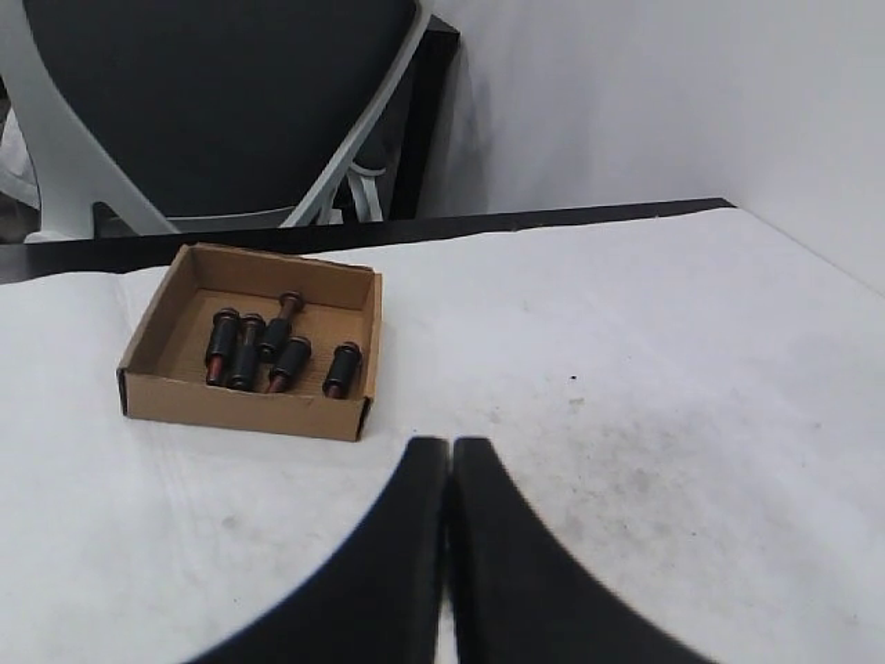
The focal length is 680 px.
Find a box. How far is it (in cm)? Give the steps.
Pixel: (163, 328)
Endpoints: (138, 327), (378, 354)
Span in the image = √((378 − 138)² + (354 − 327)²) = 242 px
Physical span ≈ 15.4 cm
Distance = focal length × physical span / span in the image = 680 × 15.4 / 242 = 43.3 cm
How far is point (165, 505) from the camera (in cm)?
38.5
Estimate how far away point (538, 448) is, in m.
0.48
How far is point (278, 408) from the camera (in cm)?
42.6
